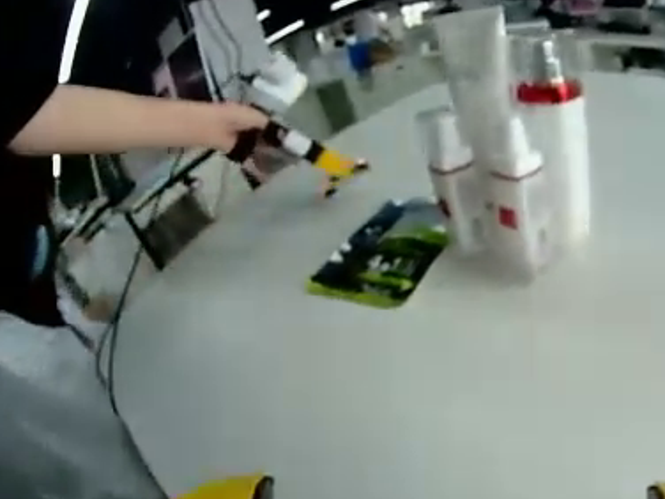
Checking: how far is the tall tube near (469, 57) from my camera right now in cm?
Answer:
22 cm
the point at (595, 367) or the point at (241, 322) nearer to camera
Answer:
the point at (595, 367)
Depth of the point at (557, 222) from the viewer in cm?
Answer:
22 cm
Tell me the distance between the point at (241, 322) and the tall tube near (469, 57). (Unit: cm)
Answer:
29 cm
